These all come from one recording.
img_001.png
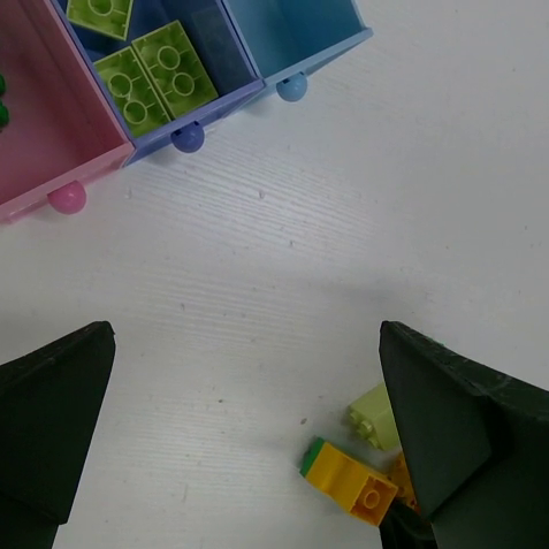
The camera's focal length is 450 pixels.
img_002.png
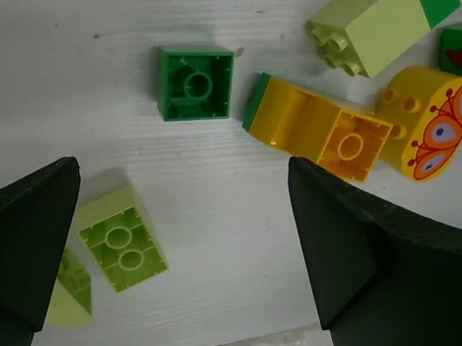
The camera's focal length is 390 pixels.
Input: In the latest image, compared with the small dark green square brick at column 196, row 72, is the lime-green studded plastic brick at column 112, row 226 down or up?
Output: down
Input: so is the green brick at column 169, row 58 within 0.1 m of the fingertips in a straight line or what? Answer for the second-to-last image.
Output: no
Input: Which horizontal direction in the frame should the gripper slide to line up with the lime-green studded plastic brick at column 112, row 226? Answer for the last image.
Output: left
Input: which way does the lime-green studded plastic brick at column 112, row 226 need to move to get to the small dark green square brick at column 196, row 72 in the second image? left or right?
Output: right
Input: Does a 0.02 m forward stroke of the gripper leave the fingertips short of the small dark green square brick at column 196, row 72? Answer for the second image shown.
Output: yes
